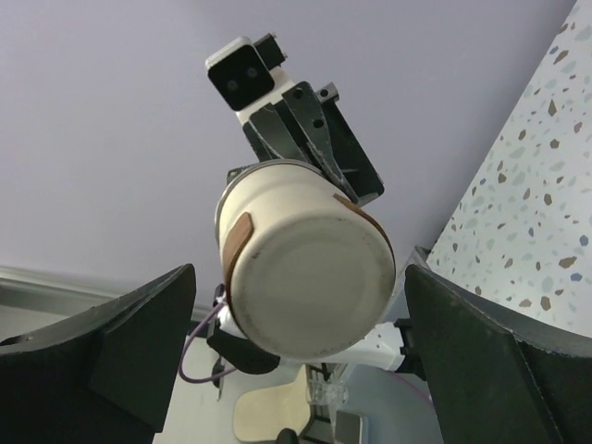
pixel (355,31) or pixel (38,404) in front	pixel (38,404)
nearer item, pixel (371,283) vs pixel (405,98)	pixel (371,283)
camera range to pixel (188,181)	72.5 cm
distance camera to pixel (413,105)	69.6 cm
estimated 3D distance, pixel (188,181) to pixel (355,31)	41.6 cm
